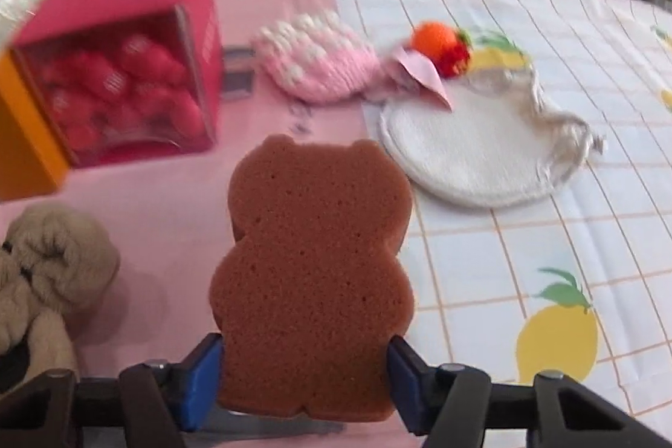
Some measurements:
Question: Which way would a fan aimed from the brown plush toy located at (55, 265) at the brown sponge located at (310, 293) push the air, left or right as seen by the camera?
Answer: right

Question: Moving the pink box located at (119, 52) away from the photo's centre by pulling: which side is the puller on, left or right?
Answer: left

Question: Which way should the camera pan to push the brown plush toy located at (55, 265) further from the centre of the view, right or left?
Answer: right

Question: Which half, top or bottom, does the pink box located at (119, 52) occupy after the frame is given a three-quarter turn anticlockwise?
Answer: top

